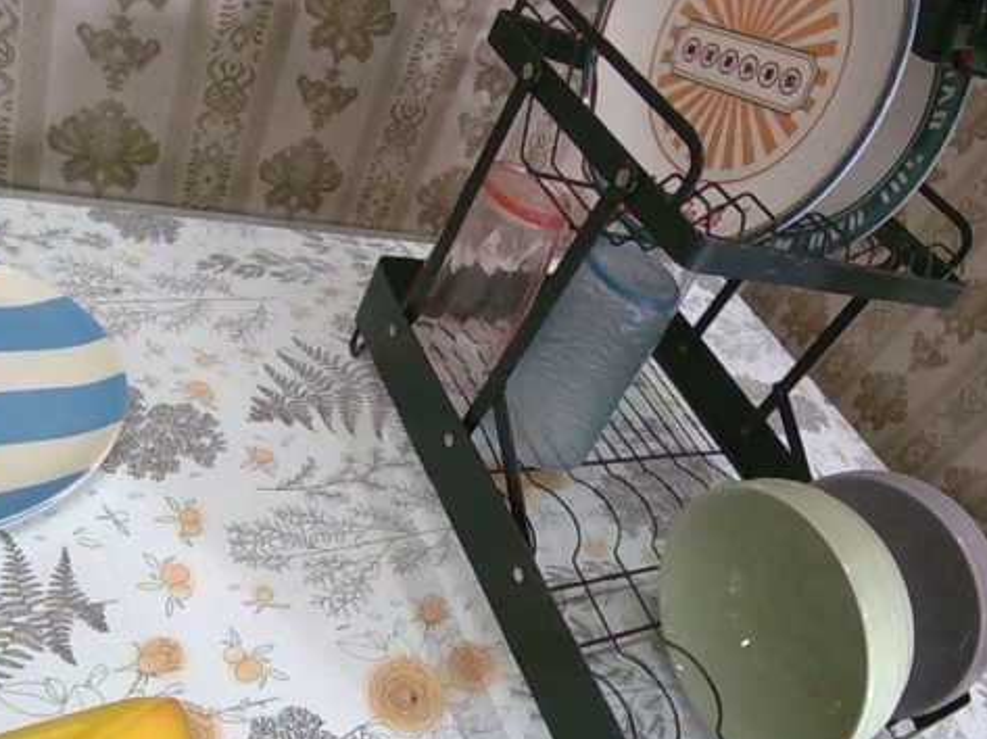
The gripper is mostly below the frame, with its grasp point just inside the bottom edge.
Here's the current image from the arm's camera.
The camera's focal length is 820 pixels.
Operator: How far ahead of the fingertips, in the direction they point, is the orange-patterned plate at (752, 59)?
A) 17 centimetres
B) 38 centimetres
C) 26 centimetres
D) 11 centimetres
Robot: B
Operator: teleop check: sideways distance from claw to the orange-patterned plate at (752, 59)?
A) left by 8 centimetres
B) right by 8 centimetres
Robot: B
Operator: As viewed from the wrist camera, by how much is the orange-patterned plate at (752, 59) above or below the gripper's line?
A) up by 6 centimetres
B) down by 6 centimetres
Robot: A
